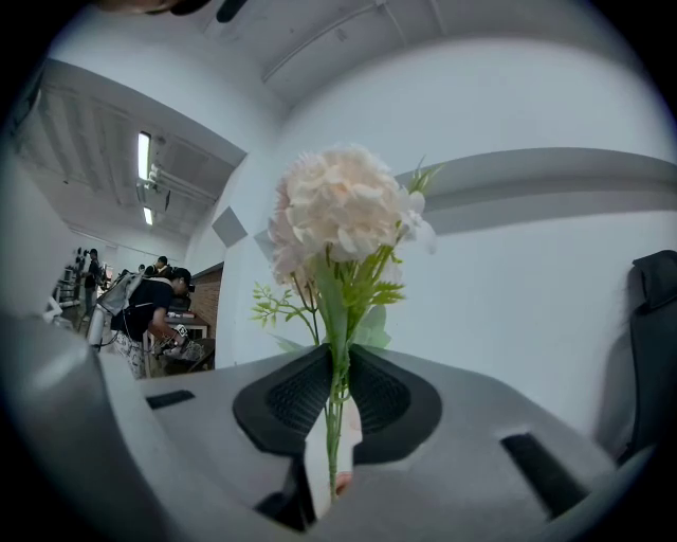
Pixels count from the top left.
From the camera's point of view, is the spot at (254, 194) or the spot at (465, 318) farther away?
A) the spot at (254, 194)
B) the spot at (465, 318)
A) the spot at (254, 194)
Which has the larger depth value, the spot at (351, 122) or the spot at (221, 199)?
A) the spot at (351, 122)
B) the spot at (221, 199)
B) the spot at (221, 199)
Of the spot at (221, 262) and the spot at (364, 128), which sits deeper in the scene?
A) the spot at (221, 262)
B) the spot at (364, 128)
A) the spot at (221, 262)
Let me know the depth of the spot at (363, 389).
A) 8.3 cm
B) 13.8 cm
A) 8.3 cm
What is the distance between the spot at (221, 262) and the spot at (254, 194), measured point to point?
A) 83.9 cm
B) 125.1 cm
A) 83.9 cm
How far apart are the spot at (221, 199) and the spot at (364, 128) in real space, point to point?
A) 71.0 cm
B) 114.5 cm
B) 114.5 cm
